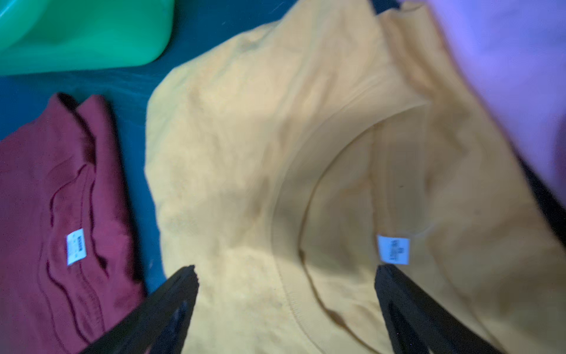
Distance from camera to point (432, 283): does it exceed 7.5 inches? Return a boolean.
false
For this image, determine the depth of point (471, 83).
4.3 inches
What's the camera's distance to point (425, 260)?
4.5 inches
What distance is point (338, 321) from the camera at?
4.9 inches
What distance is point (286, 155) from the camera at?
5.1 inches
